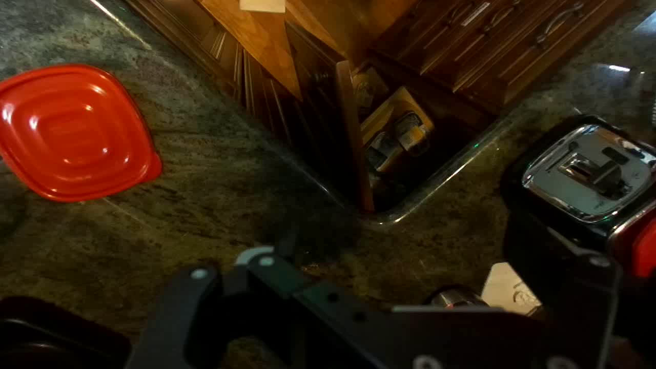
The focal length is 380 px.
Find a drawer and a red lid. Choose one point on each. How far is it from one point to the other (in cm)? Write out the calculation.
Drawer: at (572, 19), depth: about 61.2 cm
Red lid: at (76, 145), depth: about 45.1 cm
Difference in the image plane: about 73.3 cm
Depth difference = 61.2 - 45.1 = 16.1 cm
Straight-line distance = sqrt(difference in the image plane^2 + depth difference^2) = sqrt(73.3^2 + 16.1^2) = 75.0 cm
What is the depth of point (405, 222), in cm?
60.8
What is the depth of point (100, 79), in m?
0.419
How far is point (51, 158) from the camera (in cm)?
45.1
